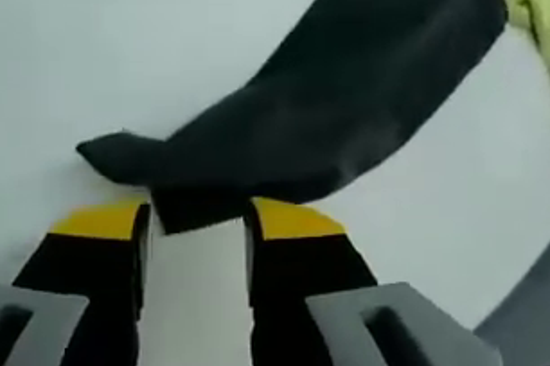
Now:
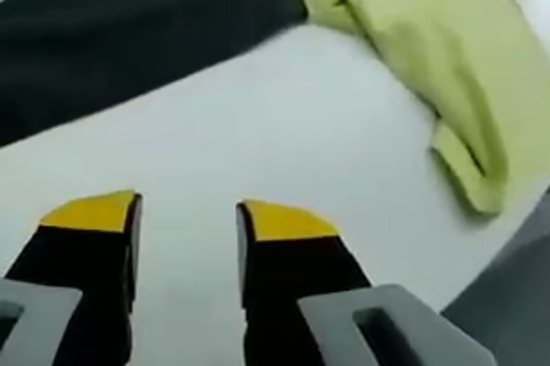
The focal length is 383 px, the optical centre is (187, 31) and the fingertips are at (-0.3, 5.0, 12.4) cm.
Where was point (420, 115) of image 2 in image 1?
out of view
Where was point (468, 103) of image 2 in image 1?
out of view
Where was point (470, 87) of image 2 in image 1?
out of view
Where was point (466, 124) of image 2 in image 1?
out of view
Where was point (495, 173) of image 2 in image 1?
out of view
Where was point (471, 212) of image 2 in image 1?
out of view
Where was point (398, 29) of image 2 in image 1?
out of view
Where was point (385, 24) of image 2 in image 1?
[549, 22]
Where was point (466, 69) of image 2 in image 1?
out of view
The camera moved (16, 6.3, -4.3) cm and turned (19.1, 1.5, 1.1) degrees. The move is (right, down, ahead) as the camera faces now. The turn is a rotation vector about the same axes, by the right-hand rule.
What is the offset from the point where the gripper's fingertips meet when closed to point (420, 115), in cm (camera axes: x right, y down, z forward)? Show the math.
Same point in image 1: out of view, so can't triangulate
Depth ≈ 24.1 cm
Right of the camera ≈ 17.3 cm
Down from the camera ≈ 6.2 cm
From the fingertips = (right, down, depth) − fingertips = (17.3, 6.2, 24.1) − (-0.3, 5.0, 12.4) = (17.6, 1.2, 11.7) cm
Would closing now pinch that exact spot? no
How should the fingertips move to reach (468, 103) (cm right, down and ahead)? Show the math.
Same point in image 1: out of view, so can't triangulate
Depth ≈ 22.9 cm
Right of the camera ≈ 21.3 cm
Down from the camera ≈ 5.4 cm
From the fingertips = (right, down, depth) − fingertips = (21.3, 5.4, 22.9) − (-0.3, 5.0, 12.4) = (21.6, 0.4, 10.5) cm
Would closing now pinch that exact spot? no
